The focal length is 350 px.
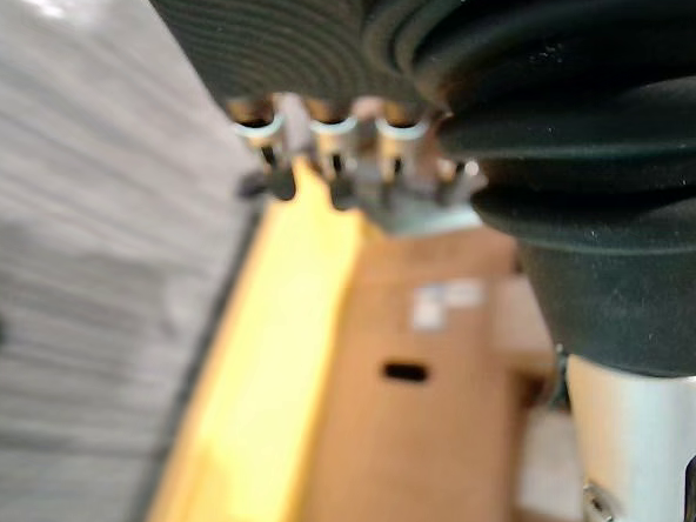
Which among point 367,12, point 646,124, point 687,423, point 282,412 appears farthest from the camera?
point 282,412

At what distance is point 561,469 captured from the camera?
310 mm

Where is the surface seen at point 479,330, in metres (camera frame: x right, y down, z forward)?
(0.152, 0.081, 0.407)

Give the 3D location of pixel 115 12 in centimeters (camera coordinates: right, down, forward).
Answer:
(-35.6, -38.1, 57.1)

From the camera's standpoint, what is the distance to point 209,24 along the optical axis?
2.97 inches

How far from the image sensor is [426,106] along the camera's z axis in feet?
0.314

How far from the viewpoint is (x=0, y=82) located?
1.509 feet

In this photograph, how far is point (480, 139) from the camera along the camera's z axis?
0.208ft

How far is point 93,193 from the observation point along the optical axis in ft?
1.696

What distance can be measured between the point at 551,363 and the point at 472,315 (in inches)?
3.90

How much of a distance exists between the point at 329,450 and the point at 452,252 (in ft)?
1.023

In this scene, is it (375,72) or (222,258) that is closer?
(375,72)

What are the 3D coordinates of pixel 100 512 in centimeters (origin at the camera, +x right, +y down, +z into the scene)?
(-34.0, 34.5, 47.6)

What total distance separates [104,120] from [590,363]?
65.9 cm

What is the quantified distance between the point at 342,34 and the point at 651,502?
0.601 ft

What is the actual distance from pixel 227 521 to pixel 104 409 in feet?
0.806

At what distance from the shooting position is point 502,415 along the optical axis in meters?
0.355

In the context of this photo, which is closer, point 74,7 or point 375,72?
point 375,72

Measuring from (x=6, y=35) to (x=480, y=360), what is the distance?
713 mm

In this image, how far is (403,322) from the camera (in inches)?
18.84

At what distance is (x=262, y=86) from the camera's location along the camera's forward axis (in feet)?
0.305

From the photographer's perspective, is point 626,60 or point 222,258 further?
point 222,258

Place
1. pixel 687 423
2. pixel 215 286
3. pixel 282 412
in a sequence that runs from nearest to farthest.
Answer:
pixel 687 423 < pixel 282 412 < pixel 215 286
